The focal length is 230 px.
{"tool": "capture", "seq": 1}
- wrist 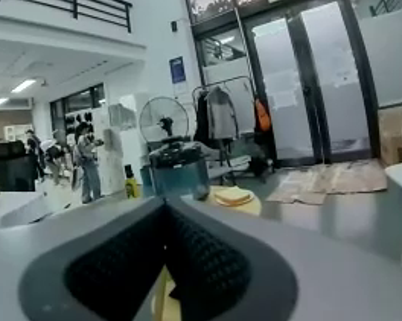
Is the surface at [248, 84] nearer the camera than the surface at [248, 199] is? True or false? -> False
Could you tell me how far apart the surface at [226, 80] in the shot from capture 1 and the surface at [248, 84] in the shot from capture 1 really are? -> I get 0.4 m.
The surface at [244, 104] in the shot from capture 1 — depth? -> 3.6 m, roughly.
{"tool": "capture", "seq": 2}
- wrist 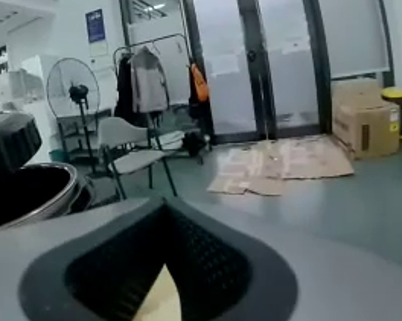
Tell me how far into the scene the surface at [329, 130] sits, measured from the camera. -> 2.9 m from the camera.
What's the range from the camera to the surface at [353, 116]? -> 2.0 m or so.
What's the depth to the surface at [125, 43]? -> The camera is 2.8 m from the surface at [125, 43].
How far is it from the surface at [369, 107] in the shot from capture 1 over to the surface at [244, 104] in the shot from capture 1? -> About 1.9 m apart.
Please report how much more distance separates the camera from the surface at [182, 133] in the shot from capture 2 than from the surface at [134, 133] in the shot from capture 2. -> Depth difference is 1.2 m.
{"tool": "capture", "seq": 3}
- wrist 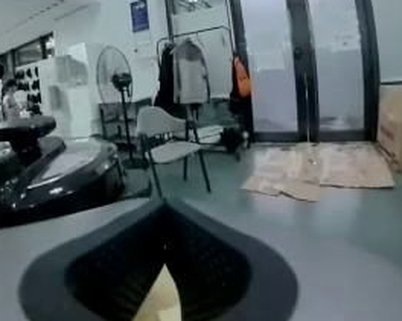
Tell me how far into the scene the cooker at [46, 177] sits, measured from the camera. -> Maybe 0.2 m.
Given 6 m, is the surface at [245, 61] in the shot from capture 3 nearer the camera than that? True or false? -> True
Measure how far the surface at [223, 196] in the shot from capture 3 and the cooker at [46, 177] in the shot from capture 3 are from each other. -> Around 1.9 m, point to point.
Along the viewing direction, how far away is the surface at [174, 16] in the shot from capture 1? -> About 3.6 m from the camera.
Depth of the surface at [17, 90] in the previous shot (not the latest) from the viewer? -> About 2.7 m from the camera.
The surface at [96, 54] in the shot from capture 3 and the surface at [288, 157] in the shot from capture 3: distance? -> 3.1 m
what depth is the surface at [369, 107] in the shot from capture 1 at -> The camera is 2.9 m from the surface at [369, 107] in the shot from capture 1.
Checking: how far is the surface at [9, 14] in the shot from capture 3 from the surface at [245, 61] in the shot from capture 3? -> Roughly 4.4 m in a straight line.
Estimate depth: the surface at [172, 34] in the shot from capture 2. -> That's 2.7 m.
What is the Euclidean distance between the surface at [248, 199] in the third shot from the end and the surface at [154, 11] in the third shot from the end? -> I get 4.2 m.
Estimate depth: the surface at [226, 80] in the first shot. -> Depth: 3.6 m.
